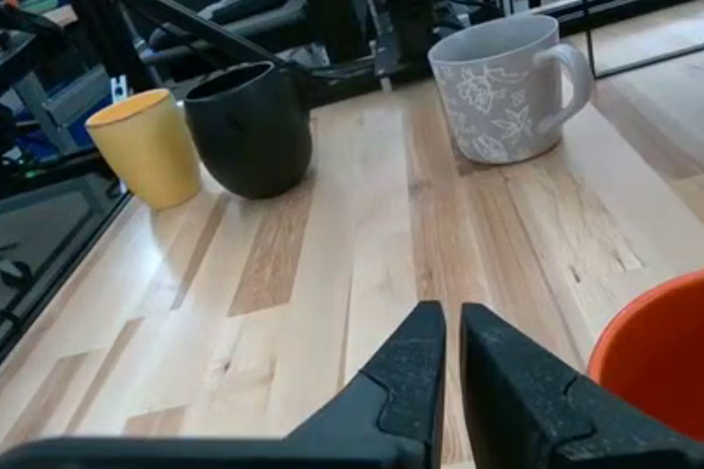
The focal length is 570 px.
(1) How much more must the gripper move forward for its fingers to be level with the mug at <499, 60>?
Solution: Close to 330 mm.
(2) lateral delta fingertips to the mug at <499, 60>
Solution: Best guess: 61 mm right.
